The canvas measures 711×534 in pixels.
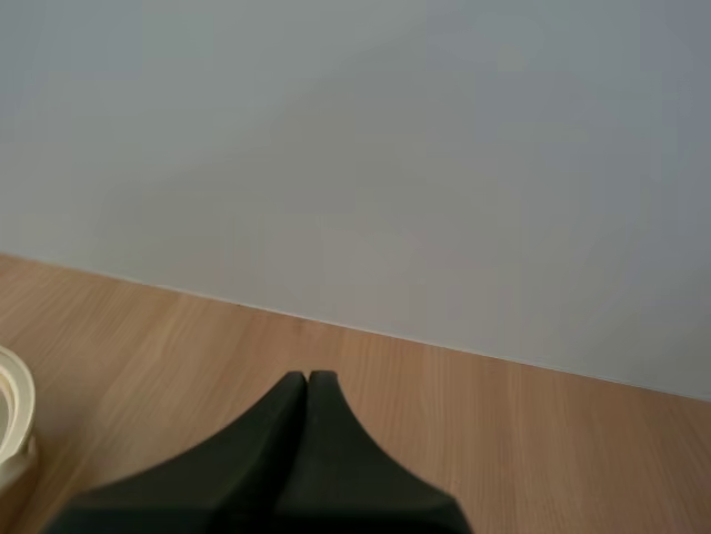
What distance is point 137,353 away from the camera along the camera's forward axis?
0.405 metres

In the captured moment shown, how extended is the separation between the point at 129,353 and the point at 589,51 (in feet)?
1.433

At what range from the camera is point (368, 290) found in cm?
41.4

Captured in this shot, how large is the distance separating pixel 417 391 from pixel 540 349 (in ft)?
0.426

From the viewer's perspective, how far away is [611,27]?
24.2 cm

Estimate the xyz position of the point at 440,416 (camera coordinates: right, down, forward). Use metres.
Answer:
(0.073, 0.129, 0.383)

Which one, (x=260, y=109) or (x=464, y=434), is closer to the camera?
(x=260, y=109)

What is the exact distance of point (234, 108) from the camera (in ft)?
1.045

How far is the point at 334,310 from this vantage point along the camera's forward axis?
44.2cm

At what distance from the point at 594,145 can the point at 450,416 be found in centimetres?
24.7

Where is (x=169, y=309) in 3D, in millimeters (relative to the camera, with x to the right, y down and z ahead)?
(-198, 40, 449)

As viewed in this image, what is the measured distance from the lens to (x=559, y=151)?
0.960 feet

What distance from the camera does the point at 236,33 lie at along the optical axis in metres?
0.283

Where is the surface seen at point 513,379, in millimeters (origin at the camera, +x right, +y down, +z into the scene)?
(152, 106, 419)

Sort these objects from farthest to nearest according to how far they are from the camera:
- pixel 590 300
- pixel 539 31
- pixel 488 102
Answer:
pixel 590 300
pixel 488 102
pixel 539 31

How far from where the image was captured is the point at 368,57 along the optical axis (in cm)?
27.7

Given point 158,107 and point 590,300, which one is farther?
point 590,300

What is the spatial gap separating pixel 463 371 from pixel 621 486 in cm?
15.5

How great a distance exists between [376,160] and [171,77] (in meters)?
0.161

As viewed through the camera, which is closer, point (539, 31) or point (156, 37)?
point (539, 31)

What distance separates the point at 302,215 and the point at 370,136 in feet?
0.313

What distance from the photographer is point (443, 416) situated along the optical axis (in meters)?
0.383

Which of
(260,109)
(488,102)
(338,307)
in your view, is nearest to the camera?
(488,102)
